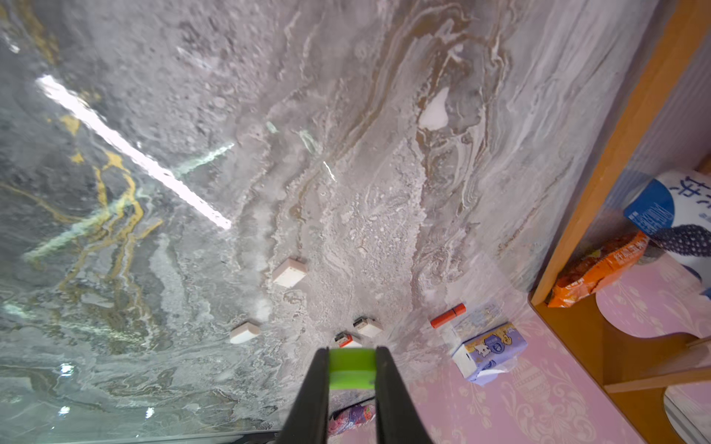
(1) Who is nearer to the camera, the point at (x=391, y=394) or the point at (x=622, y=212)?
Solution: point at (x=391, y=394)
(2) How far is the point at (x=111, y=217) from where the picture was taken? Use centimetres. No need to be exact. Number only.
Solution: 11
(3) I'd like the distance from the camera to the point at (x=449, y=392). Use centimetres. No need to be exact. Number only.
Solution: 70
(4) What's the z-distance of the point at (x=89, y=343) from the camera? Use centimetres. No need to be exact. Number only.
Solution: 15
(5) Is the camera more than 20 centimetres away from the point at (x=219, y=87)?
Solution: no
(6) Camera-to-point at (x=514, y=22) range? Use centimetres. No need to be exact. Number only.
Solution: 11
